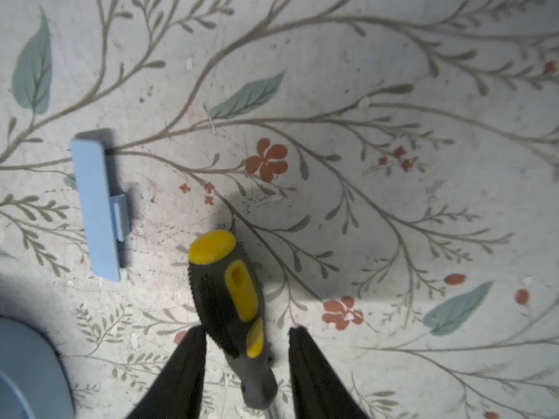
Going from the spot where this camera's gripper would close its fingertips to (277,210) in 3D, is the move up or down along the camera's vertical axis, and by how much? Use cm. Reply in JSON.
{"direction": "up", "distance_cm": 4.9}

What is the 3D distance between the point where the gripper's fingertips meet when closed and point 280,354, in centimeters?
4.1

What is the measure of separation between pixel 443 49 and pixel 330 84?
1.51 inches

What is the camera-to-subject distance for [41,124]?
0.082m

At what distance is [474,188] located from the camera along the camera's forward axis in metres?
0.104

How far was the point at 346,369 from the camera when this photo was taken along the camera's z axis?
0.133 metres

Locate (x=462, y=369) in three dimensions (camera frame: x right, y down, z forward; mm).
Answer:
(93, 77, 137)

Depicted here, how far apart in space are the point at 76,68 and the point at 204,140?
52 mm

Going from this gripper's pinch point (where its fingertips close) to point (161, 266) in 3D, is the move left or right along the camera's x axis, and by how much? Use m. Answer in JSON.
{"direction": "left", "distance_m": 0.045}

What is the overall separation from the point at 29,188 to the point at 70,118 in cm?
3.8

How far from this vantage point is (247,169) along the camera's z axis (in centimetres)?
9.4

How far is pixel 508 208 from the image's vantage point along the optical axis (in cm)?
10.8

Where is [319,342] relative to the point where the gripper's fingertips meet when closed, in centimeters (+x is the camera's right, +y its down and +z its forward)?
(3.1, 1.5, 3.0)

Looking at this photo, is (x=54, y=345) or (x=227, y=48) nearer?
(x=227, y=48)

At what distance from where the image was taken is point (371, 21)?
0.082 metres

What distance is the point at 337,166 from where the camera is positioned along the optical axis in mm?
97

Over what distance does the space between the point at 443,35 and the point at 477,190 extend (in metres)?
0.056

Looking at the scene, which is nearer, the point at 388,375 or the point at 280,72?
the point at 280,72

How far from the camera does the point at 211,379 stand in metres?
0.130

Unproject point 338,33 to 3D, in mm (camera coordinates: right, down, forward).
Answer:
(19, -56, 82)

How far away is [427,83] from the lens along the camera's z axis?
90 mm

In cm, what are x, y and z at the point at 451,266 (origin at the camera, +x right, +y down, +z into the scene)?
(7.5, 2.4, 11.6)

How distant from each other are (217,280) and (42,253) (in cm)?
9.2

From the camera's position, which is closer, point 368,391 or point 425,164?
point 425,164
